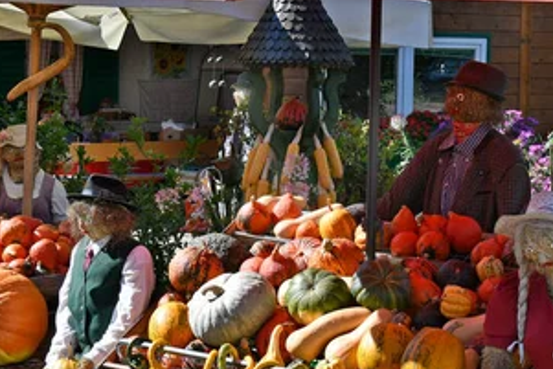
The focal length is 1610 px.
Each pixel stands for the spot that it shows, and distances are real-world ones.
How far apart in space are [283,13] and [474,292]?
579 cm

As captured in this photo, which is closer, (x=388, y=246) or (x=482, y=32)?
(x=388, y=246)

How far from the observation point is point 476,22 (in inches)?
609

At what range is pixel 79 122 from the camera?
682 inches

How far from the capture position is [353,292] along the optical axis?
22.0 feet

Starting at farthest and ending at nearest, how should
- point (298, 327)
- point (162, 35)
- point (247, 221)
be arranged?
point (162, 35)
point (247, 221)
point (298, 327)

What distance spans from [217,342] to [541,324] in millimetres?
1519

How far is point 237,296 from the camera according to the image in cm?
685

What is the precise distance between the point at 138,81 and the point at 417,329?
1173cm

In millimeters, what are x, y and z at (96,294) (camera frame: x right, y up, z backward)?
(-833, -510, -7466)

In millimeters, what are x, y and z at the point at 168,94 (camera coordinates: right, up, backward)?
(-1210, 1004, -18058)

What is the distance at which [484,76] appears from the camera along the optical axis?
759cm

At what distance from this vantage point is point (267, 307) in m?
6.86

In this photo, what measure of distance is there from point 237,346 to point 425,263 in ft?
2.91

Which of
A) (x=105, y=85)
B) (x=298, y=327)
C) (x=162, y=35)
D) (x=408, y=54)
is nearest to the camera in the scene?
(x=298, y=327)

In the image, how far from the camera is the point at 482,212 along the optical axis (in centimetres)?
770

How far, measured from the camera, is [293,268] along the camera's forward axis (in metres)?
7.24

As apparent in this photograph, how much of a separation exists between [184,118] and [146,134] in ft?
2.29

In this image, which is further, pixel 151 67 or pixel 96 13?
pixel 151 67

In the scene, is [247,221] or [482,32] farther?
[482,32]

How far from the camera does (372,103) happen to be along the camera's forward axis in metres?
6.96

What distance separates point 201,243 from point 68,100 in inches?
416

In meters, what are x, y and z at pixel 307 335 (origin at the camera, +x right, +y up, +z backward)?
(0.13, -0.62, -6.58)
